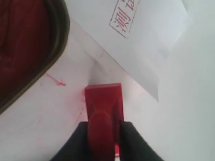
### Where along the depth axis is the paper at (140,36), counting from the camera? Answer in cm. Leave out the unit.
17.9

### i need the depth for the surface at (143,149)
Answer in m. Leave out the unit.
0.088

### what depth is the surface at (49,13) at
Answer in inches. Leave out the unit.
4.5

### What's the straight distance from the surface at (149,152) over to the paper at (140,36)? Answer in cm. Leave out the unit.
11.1

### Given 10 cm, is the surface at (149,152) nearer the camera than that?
yes

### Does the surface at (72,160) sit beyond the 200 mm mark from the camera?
no

